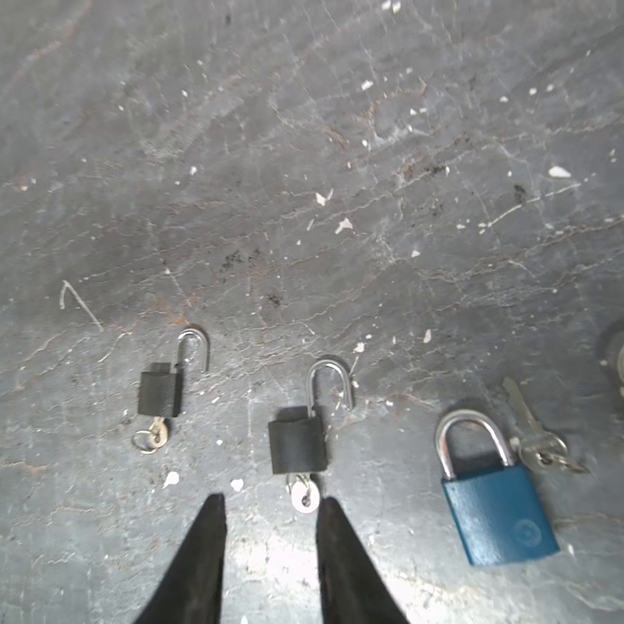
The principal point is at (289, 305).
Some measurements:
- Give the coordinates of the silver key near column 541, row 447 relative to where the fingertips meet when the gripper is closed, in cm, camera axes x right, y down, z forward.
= (12.9, 1.0, 7.1)
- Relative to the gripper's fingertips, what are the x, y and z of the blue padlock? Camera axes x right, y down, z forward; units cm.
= (10.5, 3.9, 6.2)
